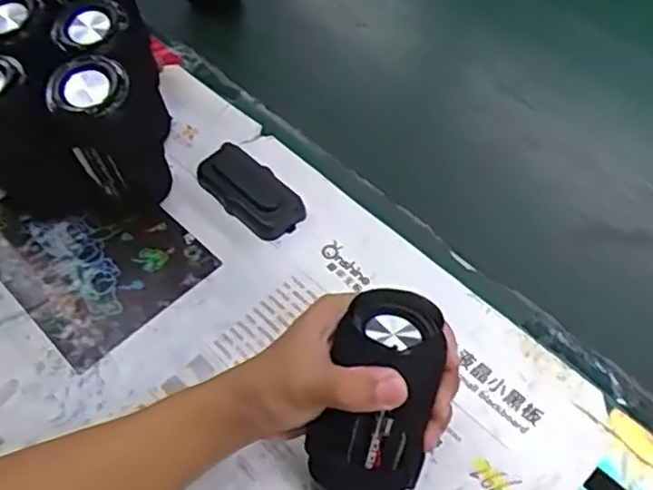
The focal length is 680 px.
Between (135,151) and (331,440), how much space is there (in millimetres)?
296

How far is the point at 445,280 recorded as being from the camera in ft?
1.882

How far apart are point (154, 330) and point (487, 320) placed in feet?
0.890

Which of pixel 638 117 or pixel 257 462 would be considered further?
pixel 638 117

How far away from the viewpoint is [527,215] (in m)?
0.660

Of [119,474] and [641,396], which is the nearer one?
[119,474]

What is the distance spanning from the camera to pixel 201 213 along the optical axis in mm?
621

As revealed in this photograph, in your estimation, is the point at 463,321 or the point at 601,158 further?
the point at 601,158

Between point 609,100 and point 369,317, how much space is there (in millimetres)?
360

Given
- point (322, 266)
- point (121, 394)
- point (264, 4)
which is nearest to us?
point (121, 394)

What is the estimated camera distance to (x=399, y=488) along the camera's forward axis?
16.79 inches

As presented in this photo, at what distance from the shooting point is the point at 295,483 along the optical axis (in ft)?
1.603

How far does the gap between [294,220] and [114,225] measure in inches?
6.53

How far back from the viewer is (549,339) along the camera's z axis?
0.542 meters

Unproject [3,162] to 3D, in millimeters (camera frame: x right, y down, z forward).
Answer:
(-285, -72, 602)

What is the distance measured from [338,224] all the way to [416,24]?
0.534m

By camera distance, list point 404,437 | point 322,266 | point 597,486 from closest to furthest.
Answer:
point 404,437 → point 597,486 → point 322,266

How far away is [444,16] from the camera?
3.352 feet

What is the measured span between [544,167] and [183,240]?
34.3 centimetres

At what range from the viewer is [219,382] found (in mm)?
437

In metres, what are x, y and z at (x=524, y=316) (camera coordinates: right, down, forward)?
(0.160, 0.058, 0.552)

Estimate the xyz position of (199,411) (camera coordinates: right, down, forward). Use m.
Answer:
(-0.080, 0.105, 0.432)

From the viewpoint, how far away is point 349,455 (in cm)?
40.7
